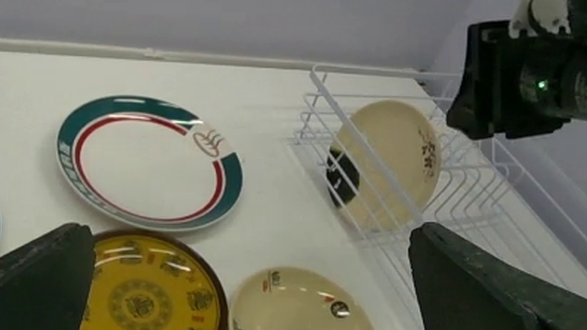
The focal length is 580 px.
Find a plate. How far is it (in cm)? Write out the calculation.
Position in the image: (139, 156)
Edges: (59, 133), (239, 193)
Apparent span = √((239 - 59)² + (193 - 133)²) = 190 px
Real span ≈ 19.5 cm
Depth = focal length × real span / apparent span = 580 × 19.5 / 190 = 59.5 cm
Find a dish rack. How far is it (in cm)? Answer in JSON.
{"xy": [484, 194], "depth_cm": 86.2}
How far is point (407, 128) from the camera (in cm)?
65.3
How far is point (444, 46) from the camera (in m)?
1.090
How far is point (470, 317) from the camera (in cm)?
10.5
